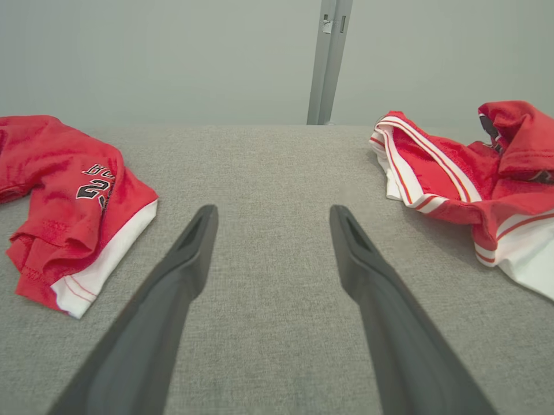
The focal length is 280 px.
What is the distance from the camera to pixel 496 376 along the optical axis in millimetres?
181

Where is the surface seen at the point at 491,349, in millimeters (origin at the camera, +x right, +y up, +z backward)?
(144, -95, -193)

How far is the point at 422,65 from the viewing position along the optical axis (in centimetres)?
71.7

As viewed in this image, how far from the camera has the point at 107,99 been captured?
650 mm

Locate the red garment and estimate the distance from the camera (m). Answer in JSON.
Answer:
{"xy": [472, 173], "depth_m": 0.308}

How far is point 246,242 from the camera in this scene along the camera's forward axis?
240 mm

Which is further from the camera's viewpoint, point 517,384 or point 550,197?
point 550,197

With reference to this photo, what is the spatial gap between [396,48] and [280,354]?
75.4 centimetres

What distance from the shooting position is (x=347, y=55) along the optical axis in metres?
0.681

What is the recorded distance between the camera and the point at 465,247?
0.253 meters

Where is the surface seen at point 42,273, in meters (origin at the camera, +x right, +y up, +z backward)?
(-0.166, -0.047, -0.189)

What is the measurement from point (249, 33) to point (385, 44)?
327mm

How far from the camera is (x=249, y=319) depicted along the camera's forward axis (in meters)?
0.193

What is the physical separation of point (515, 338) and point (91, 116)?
84.6 centimetres

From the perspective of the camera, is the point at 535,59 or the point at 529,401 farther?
the point at 535,59

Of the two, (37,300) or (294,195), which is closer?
(37,300)

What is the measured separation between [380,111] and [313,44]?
0.268 meters

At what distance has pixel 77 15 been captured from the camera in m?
0.535
